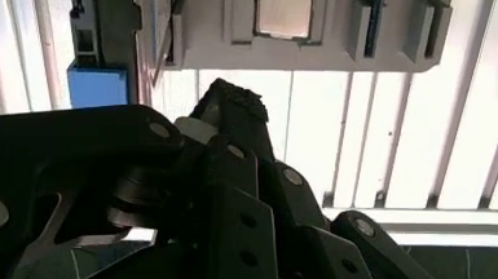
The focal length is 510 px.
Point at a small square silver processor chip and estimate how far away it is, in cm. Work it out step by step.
Location: (285, 3)
Opposite edges: (258, 8), (311, 12)
Size in pixels = √((311 - 258)² + (12 - 8)²) = 53 px
Physical size ≈ 3.1 cm
Distance from the camera = focal length · physical size / size in pixels = 510 · 3.1 / 53 = 29.8 cm
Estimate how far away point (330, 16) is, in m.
0.306
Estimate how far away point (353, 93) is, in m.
0.350
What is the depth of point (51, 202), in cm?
9.8
